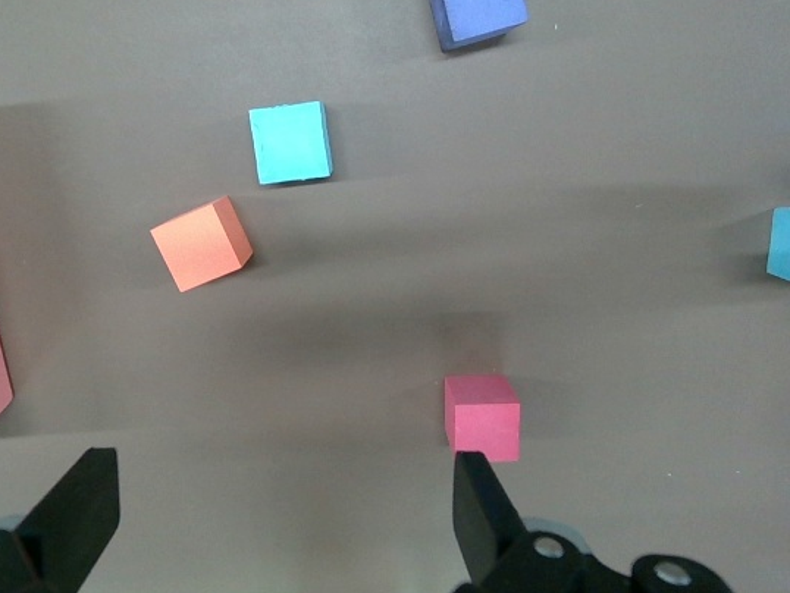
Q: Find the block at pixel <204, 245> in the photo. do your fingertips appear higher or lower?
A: Lower
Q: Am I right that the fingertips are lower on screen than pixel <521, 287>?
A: Yes
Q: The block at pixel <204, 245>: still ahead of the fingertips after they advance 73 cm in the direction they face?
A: No
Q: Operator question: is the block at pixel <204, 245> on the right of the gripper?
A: No
